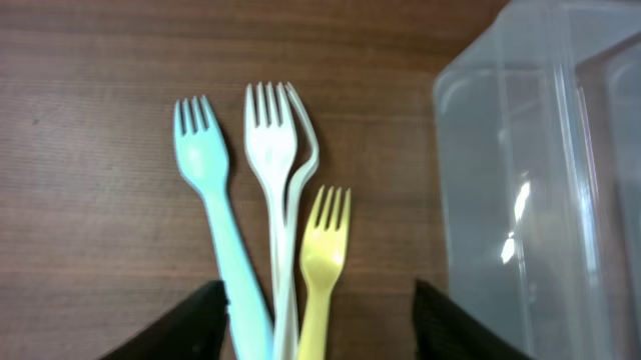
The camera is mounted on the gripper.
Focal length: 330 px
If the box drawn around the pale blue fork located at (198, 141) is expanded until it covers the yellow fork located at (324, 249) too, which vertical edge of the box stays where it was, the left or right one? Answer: left
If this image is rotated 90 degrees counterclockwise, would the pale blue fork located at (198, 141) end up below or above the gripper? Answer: below
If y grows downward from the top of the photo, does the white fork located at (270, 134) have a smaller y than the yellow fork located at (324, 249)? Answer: yes
